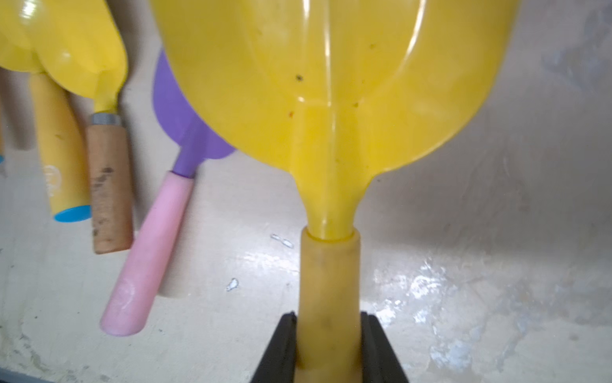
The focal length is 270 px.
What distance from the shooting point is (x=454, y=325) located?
0.16m

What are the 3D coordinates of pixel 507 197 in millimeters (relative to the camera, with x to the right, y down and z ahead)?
(115, 3, 142)

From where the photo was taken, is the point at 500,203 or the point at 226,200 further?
the point at 226,200

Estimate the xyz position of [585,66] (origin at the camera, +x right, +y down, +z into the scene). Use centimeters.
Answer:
(14.6, -6.1, 12.5)

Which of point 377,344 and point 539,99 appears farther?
point 539,99

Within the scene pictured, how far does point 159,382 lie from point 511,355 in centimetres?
25.5

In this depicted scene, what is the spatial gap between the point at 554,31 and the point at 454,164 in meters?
0.08

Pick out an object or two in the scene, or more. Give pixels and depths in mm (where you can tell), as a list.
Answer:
- yellow shovel (323, 49)
- purple shovel (166, 213): 185 mm

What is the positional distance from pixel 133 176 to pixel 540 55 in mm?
275

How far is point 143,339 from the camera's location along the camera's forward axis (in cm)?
22.9

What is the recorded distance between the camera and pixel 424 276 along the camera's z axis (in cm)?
16.0

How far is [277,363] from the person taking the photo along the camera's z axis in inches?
2.92

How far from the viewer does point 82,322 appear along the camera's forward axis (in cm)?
24.5

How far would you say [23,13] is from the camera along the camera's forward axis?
0.633 feet

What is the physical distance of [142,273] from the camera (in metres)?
0.18

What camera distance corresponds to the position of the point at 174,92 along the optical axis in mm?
185

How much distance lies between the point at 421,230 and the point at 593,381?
0.12 m

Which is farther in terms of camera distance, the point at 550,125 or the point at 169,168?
the point at 169,168
